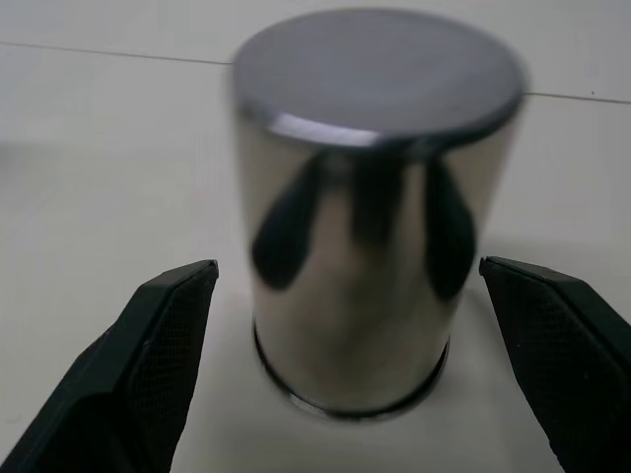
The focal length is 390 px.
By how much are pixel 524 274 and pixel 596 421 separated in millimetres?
29

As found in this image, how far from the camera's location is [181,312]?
74 millimetres

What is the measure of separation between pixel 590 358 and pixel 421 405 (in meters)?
0.040

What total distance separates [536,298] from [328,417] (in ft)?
0.171

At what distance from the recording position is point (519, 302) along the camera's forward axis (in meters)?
0.083

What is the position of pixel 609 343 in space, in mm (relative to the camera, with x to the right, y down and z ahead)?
(46, 17, 60)

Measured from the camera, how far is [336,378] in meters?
0.090

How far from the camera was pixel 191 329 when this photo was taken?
0.080 meters

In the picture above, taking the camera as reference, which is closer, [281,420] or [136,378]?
[136,378]

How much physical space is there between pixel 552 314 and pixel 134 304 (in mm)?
76

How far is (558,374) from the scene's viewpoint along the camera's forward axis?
70mm

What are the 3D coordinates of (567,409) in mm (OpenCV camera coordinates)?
(45, 31, 68)

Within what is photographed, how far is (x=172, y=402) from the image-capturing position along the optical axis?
0.069 meters

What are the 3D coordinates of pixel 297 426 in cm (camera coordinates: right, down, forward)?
(-0.3, 4.3, 8.8)

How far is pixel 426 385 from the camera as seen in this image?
0.095 metres

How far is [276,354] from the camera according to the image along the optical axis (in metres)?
0.093

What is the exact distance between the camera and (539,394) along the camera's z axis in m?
0.076

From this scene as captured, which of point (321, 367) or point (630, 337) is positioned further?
point (321, 367)

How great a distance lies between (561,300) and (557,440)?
0.026 meters
